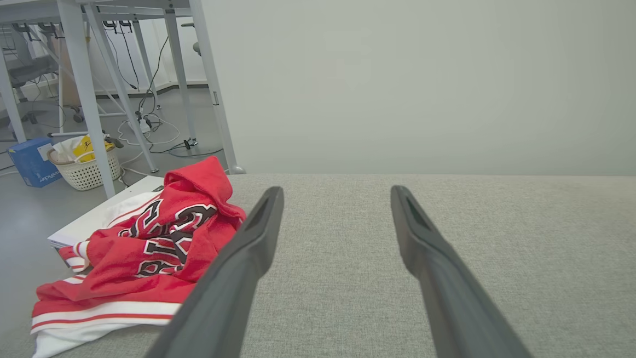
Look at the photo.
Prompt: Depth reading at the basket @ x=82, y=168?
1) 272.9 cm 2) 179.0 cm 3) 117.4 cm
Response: 3

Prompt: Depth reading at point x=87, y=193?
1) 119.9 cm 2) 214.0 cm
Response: 1

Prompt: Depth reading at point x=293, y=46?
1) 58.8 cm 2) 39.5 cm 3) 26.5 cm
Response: 1

